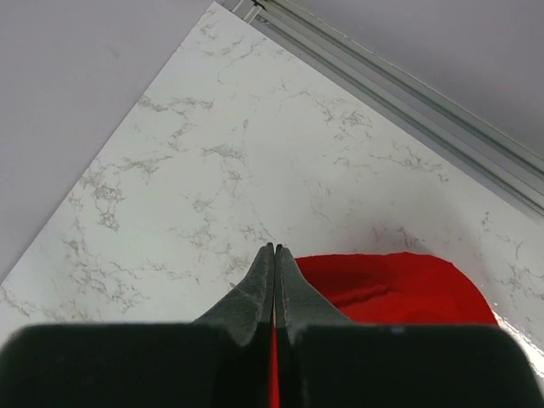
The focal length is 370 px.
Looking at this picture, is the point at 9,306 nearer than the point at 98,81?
No

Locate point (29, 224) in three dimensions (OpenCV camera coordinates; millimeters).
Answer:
(-412, 35, 633)

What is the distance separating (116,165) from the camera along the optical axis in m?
0.605

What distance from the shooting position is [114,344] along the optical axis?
33mm

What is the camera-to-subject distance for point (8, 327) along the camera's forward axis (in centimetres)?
64.1

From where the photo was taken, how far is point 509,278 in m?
0.349

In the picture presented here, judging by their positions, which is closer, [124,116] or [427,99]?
[427,99]

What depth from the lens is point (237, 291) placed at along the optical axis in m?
0.099

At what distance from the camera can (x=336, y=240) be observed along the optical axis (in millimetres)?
428

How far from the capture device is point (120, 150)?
1.995 feet

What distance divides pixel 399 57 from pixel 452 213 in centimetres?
19.9

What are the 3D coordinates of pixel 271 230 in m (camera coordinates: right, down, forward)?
(0.000, 0.033, 0.465)

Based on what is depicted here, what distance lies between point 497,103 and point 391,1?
0.146 metres

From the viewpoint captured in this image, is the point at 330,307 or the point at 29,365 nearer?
the point at 29,365

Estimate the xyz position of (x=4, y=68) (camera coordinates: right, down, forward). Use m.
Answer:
(-0.330, -0.168, 0.460)

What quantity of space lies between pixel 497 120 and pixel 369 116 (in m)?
0.136

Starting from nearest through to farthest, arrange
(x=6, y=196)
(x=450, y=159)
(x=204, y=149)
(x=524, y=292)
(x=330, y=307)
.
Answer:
(x=330, y=307) → (x=524, y=292) → (x=450, y=159) → (x=204, y=149) → (x=6, y=196)

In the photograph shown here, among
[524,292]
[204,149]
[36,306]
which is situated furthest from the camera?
[36,306]

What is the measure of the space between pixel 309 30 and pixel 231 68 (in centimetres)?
12.4

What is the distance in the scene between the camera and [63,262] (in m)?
0.614

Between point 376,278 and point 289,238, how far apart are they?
0.124m

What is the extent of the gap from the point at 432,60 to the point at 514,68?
4.05 inches

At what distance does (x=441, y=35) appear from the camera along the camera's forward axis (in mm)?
340
